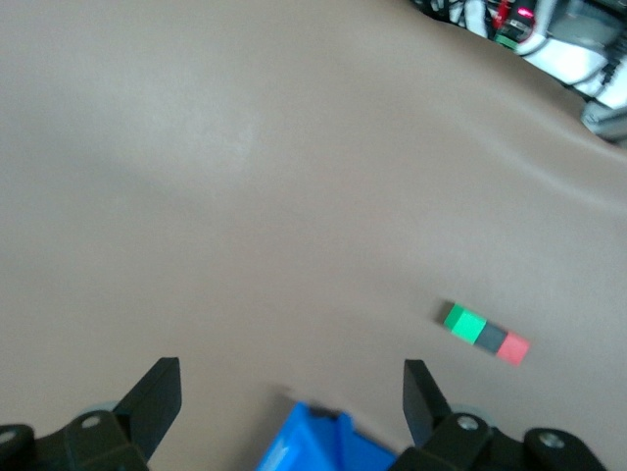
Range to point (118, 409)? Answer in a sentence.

The distance between the camera and point (118, 409) comes out to 11.7 cm.

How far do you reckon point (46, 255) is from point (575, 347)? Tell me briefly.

Straight-line distance, point (46, 255) to point (575, 347): 76.4 cm.

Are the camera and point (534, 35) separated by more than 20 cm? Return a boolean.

true

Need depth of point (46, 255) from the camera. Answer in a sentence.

From where the picture was taken, point (46, 255) is about 54.0 cm away.

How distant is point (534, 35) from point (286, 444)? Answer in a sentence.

In the real scene, point (286, 444) and point (534, 35) are separated by 58.3 cm, point to point.

